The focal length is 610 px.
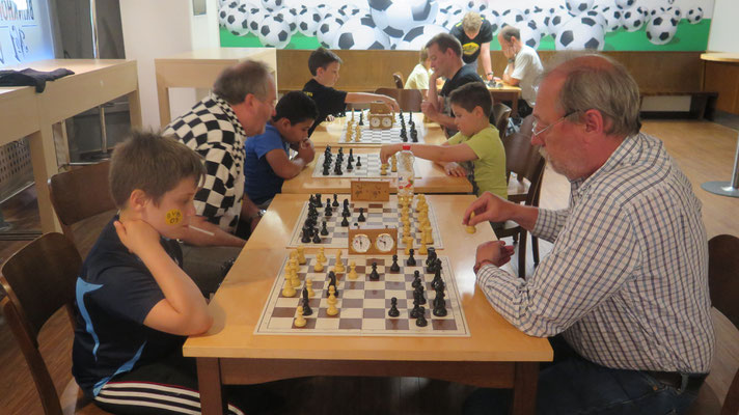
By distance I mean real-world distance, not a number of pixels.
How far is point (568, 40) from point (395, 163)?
6.21 meters

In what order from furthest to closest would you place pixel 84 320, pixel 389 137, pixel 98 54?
pixel 98 54 → pixel 389 137 → pixel 84 320

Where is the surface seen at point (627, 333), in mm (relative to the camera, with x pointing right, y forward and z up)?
(627, 1477, -306)

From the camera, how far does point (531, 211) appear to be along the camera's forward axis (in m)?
1.98

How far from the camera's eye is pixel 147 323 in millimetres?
1407

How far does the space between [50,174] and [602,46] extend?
714 centimetres

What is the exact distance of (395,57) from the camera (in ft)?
26.8

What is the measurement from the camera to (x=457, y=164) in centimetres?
279

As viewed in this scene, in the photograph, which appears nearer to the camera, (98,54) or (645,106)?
(98,54)

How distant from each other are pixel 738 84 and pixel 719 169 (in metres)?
2.37

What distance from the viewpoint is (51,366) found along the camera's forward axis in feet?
8.33

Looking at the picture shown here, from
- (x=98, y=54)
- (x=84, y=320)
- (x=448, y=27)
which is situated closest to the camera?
(x=84, y=320)

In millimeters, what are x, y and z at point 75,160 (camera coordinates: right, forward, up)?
(-2738, 5656, 440)

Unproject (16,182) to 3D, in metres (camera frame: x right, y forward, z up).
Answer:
(-2.86, 4.92, 0.21)

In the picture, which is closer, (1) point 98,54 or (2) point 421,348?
(2) point 421,348

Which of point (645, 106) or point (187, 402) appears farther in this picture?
point (645, 106)

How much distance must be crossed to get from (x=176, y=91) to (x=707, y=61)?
681cm

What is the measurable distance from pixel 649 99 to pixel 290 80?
496 centimetres

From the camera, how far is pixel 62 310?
9.98 ft

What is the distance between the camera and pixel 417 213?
2.21m

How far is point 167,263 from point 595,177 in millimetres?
1049

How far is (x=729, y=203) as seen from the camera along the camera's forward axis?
481 cm

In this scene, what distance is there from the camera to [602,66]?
144 cm
